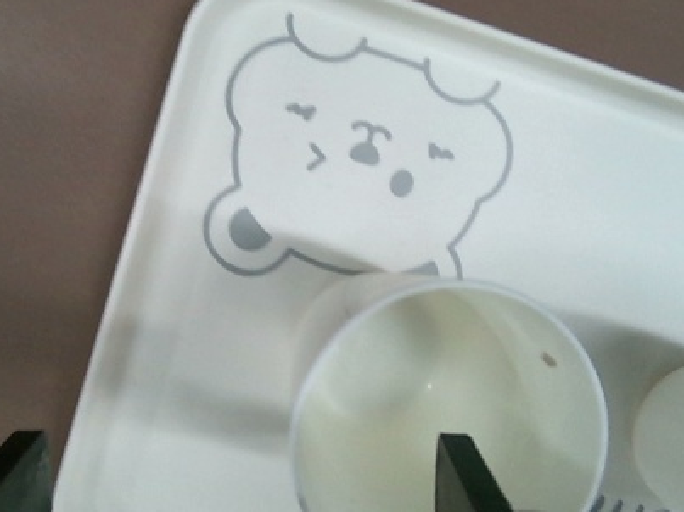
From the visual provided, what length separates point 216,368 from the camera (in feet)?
0.743

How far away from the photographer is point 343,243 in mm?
229

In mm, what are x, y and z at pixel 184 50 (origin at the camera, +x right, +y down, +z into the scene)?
(-50, -66, 202)

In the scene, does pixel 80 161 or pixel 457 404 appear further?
pixel 457 404

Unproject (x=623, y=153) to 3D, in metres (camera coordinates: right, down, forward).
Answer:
(0.101, -0.037, 0.244)

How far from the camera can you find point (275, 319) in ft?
0.749

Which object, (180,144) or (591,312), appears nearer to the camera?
(180,144)

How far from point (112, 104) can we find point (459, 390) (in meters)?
0.157

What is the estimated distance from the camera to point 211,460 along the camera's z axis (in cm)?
23.0

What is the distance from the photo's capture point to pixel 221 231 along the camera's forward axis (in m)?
0.221

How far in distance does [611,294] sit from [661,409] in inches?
1.71

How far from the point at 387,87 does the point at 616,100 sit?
83mm

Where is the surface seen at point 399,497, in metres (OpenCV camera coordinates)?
(0.017, 0.075, 0.211)

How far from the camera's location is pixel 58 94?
0.209m

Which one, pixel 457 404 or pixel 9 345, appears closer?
pixel 9 345

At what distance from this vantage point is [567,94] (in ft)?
0.780

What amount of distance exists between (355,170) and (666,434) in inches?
5.55

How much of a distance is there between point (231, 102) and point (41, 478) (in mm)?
128

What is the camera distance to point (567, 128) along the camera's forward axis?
23.9cm

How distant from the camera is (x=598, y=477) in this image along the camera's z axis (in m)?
0.171
